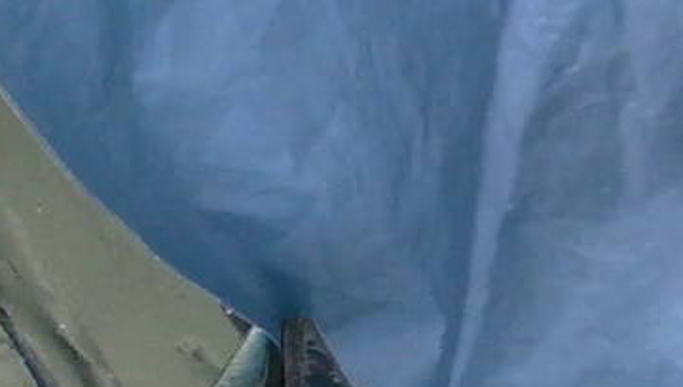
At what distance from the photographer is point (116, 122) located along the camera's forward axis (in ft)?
0.47

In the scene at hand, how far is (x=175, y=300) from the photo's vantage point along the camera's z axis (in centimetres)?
21.4

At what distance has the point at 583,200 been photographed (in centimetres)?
18.5

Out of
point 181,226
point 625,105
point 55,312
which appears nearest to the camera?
point 181,226

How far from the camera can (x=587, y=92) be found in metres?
0.18

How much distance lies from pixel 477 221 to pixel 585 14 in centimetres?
5.1

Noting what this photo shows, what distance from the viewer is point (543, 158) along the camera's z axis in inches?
7.36

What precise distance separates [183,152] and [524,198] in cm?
8.2

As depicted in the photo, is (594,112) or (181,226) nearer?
(181,226)

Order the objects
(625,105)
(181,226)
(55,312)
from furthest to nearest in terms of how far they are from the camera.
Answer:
(55,312) → (625,105) → (181,226)

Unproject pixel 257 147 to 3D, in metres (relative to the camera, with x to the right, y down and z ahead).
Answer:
(-0.014, -0.008, 0.139)

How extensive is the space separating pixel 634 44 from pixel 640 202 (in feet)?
0.11

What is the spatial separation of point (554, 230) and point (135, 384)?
0.381 ft

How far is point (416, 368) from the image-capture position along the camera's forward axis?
0.584 ft

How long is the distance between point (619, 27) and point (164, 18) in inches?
3.96

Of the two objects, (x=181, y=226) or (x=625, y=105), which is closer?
(x=181, y=226)

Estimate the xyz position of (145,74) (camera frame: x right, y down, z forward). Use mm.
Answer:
(-34, -20, 141)

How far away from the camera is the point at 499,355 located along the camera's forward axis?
0.617 ft

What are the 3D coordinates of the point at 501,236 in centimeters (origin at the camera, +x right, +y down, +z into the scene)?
(3.6, 1.0, 18.8)

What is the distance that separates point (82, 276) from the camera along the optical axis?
222 millimetres

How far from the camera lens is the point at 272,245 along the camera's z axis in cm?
14.1

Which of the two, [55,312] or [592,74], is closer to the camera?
[592,74]

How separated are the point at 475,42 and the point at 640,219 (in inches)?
2.07
